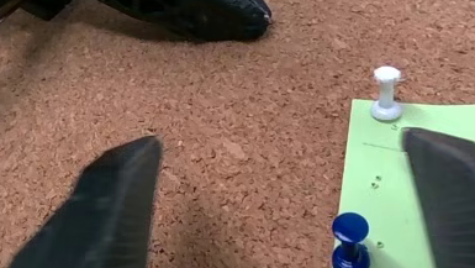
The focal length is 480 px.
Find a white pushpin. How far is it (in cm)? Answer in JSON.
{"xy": [386, 110], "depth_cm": 12.5}
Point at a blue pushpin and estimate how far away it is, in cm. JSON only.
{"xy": [351, 227], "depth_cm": 9.8}
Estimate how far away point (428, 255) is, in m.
0.10
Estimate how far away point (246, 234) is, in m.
0.11
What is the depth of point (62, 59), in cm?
16.7
